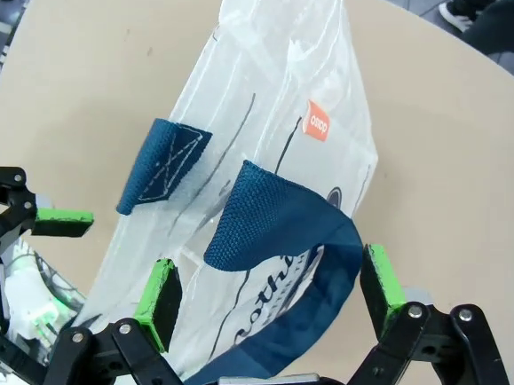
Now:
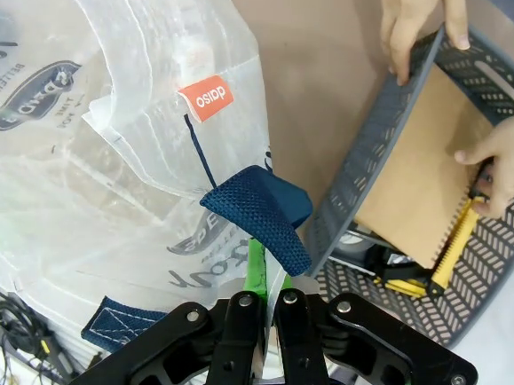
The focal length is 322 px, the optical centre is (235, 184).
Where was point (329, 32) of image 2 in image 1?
[413, 169]
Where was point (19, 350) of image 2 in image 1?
out of view
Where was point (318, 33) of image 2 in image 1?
[403, 169]
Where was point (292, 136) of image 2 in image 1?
hidden
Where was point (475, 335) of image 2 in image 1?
out of view
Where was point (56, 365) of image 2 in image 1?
out of view
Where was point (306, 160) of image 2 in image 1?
hidden
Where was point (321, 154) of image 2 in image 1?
hidden
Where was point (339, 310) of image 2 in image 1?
on the gripper
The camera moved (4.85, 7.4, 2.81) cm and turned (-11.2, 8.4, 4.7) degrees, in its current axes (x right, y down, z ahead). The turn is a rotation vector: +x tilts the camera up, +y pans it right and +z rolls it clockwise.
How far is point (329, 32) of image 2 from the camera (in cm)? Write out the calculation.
Match in image 1: (413, 169)
Lens distortion: too large to triangulate
Depth ≈ 33.7 cm
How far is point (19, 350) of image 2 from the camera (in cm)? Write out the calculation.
Match in image 1: out of view, so can't triangulate
Depth ≈ 58.0 cm
